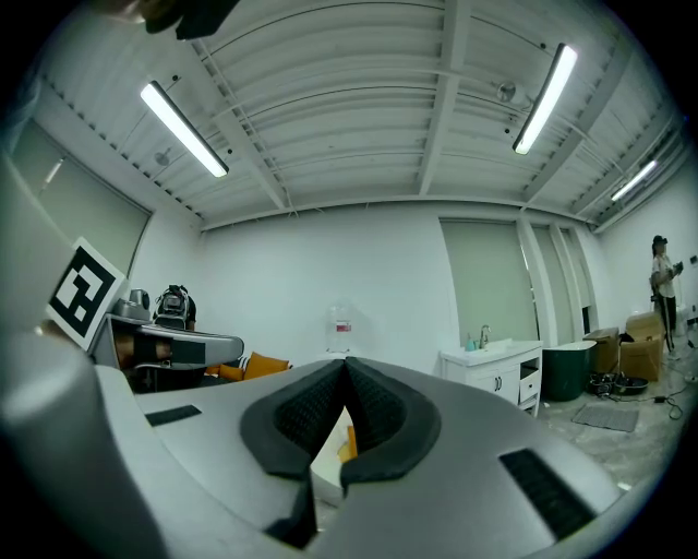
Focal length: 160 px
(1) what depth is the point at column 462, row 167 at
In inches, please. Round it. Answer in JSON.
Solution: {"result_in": 61}
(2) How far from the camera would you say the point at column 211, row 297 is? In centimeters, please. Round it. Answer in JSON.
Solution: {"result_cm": 203}
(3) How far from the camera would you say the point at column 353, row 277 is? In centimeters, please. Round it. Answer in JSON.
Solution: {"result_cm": 183}
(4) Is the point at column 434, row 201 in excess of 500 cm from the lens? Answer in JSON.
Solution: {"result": false}
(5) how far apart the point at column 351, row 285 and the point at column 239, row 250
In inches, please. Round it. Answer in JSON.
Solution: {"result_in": 70}
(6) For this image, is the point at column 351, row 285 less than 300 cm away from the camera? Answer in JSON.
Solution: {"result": true}
